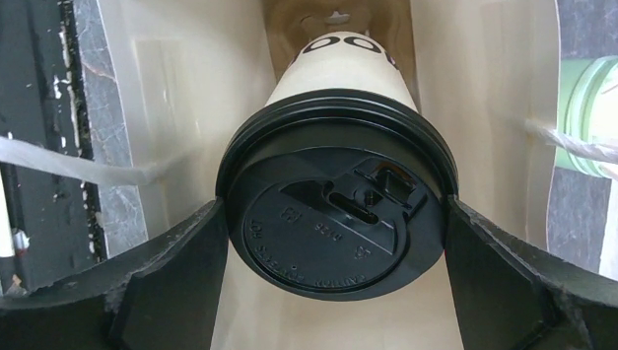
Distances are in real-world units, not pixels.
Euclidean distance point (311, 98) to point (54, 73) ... 9.9 inches
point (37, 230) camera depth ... 12.7 inches
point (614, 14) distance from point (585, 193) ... 10.2 inches
